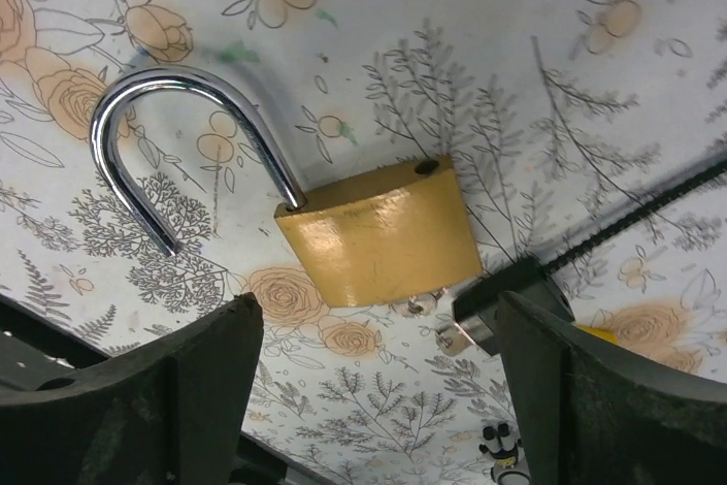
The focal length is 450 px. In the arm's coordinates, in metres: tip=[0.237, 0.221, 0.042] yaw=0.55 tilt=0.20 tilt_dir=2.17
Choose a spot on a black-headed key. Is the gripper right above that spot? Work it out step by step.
Black-headed key: at (484, 291)
Spot straight below the gripper: (379, 259)
Offset right in the image ~ 0.044 m
Offset up in the image ~ -0.028 m
Image right, in the arm's axes = (cos(yaw), sin(yaw)) = (cos(0.55), sin(0.55)) = (0.853, 0.523)
Image up, in the arm's axes = (-sin(yaw), cos(yaw)) = (-0.523, 0.853)
Move = offset right * image right + offset up * image up = 0.044 * (0.853, 0.523) + (-0.028) * (-0.523, 0.853) = (0.052, -0.001) m
Target = tip + move = (0.237, 0.221) + (0.052, -0.001) = (0.289, 0.220) m
Length of the move = sqrt(0.052**2 + (-0.001)**2) = 0.052 m
Lined up (within 0.02 m)? 0.052 >= 0.02, so no
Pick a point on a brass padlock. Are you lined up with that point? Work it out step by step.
Brass padlock: at (372, 232)
Spot straight below the gripper: (379, 259)
Offset right in the image ~ -0.002 m
Offset up in the image ~ 0.013 m
Image right, in the arm's axes = (cos(yaw), sin(yaw)) = (cos(0.55), sin(0.55)) = (0.853, 0.523)
Image up, in the arm's axes = (-sin(yaw), cos(yaw)) = (-0.523, 0.853)
Move = offset right * image right + offset up * image up = -0.002 * (0.853, 0.523) + 0.013 * (-0.523, 0.853) = (-0.009, 0.010) m
Target = tip + move = (0.237, 0.221) + (-0.009, 0.010) = (0.228, 0.231) m
Length of the move = sqrt((-0.009)**2 + 0.010**2) = 0.013 m
Lined up (within 0.02 m)? 0.013 < 0.02, so yes
